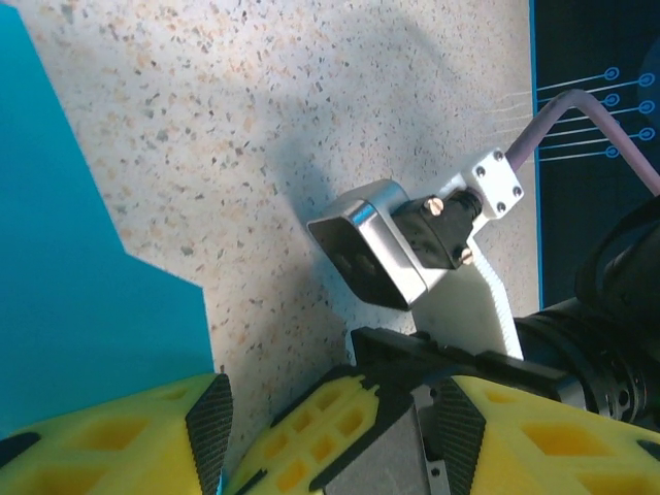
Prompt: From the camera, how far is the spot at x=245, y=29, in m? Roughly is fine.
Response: 0.15 metres.

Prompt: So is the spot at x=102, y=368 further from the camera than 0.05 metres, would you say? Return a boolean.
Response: True

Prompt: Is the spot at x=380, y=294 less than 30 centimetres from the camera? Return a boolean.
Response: True

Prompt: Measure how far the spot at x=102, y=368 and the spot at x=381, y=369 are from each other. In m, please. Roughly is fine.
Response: 0.09 metres.

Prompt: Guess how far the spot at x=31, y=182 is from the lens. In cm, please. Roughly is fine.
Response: 9 centimetres.

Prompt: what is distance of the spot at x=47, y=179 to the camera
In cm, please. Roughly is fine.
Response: 10 centimetres.

